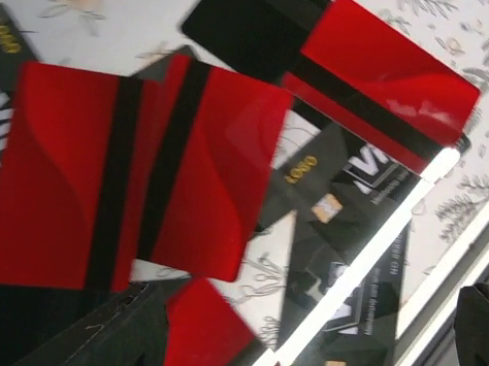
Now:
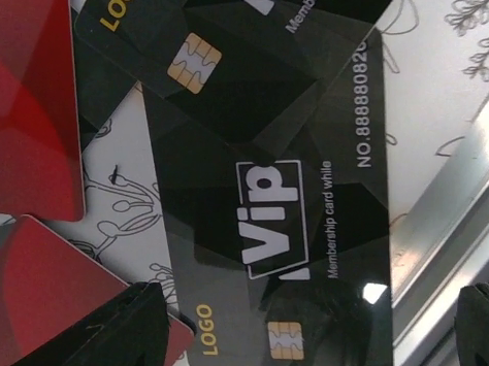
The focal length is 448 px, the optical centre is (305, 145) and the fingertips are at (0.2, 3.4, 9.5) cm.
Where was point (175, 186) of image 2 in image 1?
[298, 270]
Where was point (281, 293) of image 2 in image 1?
[338, 342]
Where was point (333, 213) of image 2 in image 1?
[376, 297]
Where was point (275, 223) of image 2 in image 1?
[346, 299]
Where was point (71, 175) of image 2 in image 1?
[238, 255]
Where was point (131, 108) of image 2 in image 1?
[284, 222]
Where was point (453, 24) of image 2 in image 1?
[437, 215]
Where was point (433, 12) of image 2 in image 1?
[431, 209]
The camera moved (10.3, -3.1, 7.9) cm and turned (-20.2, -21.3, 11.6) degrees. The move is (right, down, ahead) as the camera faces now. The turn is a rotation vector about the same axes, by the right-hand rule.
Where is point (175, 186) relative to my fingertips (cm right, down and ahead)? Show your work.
In image 1: (298, 270)
Lens distortion: small
Corrected for the turn = (298, 270) rotated by (20.2, 21.3, -11.6) degrees = (480, 92)
Shift in x = 480 - 175 = 305 px
Pixels from centre = 480 - 305 = 175 px
Depth = (focal length · move right - pixels from centre · move ahead) / shift = (448 · 10.3 - 175 · 7.9) / 305 = (4614.4 - 1382.5) / 305 = 3231.9 / 305 = 10.6 cm
Right of the camera = (x - centre x) · depth / focal length = (175 - 305) · 10.6 / 448 = -3.1 cm
Down from the camera = (y - centre y) · depth / focal length = (186 - 145) · 10.6 / 448 = 1.0 cm
From the fingertips = (right, down, depth) - fingertips = (-3.1, 1.0, 10.6) - (0.2, 3.4, 9.5) = (-3.3, -2.4, 1.1) cm
Between the fingers? no
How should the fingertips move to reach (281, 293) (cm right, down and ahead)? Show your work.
In image 1: (338, 342)
Lens distortion: small
Corrected for the turn = (338, 342) rotated by (20.2, 21.3, -11.6) degrees = (534, 156)
Shift in x = 534 - 281 = 253 px
Pixels from centre = 534 - 305 = 229 px
Depth = (focal length · move right - pixels from centre · move ahead) / shift = (448 · 10.3 - 229 · 7.9) / 253 = (4614.4 - 1809.1) / 253 = 2805.3 / 253 = 11.1 cm
Right of the camera = (x - centre x) · depth / focal length = (281 - 305) · 11.1 / 448 = -0.6 cm
Down from the camera = (y - centre y) · depth / focal length = (293 - 145) · 11.1 / 448 = 3.7 cm
From the fingertips = (right, down, depth) - fingertips = (-0.6, 3.7, 11.1) - (0.2, 3.4, 9.5) = (-0.8, 0.3, 1.6) cm
Between the fingers? maybe
